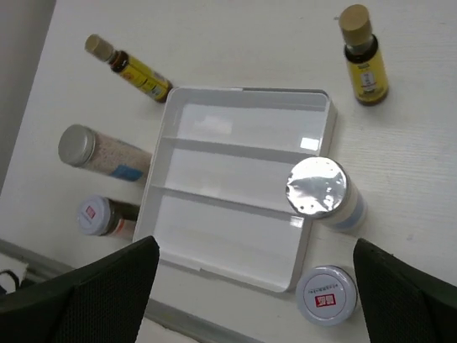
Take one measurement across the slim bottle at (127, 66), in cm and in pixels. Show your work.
Actual span ≈ 3.3 cm
Edge pixels: (122, 75), (134, 58)
Span in the image = √((134 − 122)² + (75 − 58)²) = 21 px
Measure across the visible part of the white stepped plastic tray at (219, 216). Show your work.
Actual span ≈ 27.4 cm
Edge pixels: (213, 272), (254, 89)
Span in the image = √((254 − 213)² + (272 − 89)²) = 188 px
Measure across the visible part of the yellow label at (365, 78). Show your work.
Actual span ≈ 3.8 cm
Edge pixels: (352, 82), (385, 73)
Span in the image = √((385 − 352)² + (82 − 73)²) = 34 px
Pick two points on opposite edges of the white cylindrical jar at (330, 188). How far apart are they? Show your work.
Actual span ≈ 5.2 cm
Edge pixels: (317, 219), (340, 166)
Span in the image = √((340 − 317)² + (219 − 166)²) = 58 px
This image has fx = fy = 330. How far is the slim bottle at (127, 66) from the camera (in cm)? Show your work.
Depth = focal length × actual span ÷ span in the image = 330 × 3.3 ÷ 21 = 51.9 cm
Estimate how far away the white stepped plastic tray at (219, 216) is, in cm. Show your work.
Depth = focal length × actual span ÷ span in the image = 330 × 27.4 ÷ 188 = 48.1 cm
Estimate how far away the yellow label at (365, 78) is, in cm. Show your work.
Depth = focal length × actual span ÷ span in the image = 330 × 3.8 ÷ 34 = 36.9 cm
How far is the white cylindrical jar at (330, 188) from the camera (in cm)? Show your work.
Depth = focal length × actual span ÷ span in the image = 330 × 5.2 ÷ 58 = 29.6 cm
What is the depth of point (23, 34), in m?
0.779
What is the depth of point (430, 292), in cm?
8.3
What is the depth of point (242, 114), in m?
0.514
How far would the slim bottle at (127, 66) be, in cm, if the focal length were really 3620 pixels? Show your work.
Depth = focal length × actual span ÷ span in the image = 3620 × 3.3 ÷ 21 = 568.9 cm
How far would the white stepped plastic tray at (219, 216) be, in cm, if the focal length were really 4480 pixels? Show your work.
Depth = focal length × actual span ÷ span in the image = 4480 × 27.4 ÷ 188 = 652.9 cm
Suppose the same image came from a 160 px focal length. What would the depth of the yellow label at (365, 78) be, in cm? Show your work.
Depth = focal length × actual span ÷ span in the image = 160 × 3.8 ÷ 34 = 17.9 cm
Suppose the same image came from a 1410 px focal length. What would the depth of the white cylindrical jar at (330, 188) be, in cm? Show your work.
Depth = focal length × actual span ÷ span in the image = 1410 × 5.2 ÷ 58 = 126.4 cm
